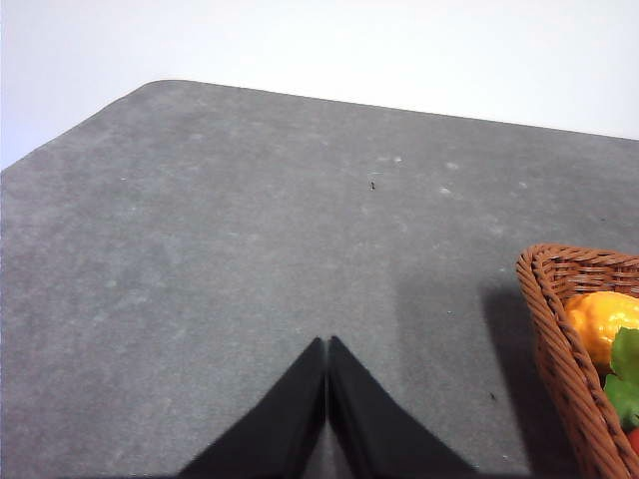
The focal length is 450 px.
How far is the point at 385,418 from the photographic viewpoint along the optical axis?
0.084 metres

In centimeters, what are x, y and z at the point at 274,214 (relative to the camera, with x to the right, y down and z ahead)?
(-5.3, -2.3, 41.3)

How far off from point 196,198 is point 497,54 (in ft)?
1.636

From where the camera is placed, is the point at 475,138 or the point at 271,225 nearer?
the point at 271,225

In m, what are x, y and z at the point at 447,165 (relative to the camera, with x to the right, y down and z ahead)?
(0.141, -0.090, 0.554)

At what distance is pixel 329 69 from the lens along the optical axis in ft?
2.272

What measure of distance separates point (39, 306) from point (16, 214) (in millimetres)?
123

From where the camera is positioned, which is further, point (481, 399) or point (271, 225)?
point (271, 225)

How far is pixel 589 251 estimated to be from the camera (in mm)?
292

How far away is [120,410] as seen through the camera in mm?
233

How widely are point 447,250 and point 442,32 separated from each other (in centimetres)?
40.7

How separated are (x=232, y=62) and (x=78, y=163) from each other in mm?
330

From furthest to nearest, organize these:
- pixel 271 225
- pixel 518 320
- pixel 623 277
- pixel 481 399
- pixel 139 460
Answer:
pixel 271 225, pixel 518 320, pixel 623 277, pixel 481 399, pixel 139 460

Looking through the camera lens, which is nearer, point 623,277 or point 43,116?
point 623,277

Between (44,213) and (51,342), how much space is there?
15.3 centimetres

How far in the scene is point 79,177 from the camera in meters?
0.428

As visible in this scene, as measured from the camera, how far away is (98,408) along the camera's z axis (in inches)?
9.12

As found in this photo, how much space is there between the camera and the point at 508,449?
0.785 ft

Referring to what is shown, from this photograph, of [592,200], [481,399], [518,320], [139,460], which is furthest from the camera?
[592,200]

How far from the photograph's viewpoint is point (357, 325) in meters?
0.305

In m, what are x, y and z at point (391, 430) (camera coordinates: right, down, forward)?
(0.010, 0.034, 0.080)

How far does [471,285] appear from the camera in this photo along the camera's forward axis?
35.6 cm

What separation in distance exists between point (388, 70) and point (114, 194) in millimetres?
451
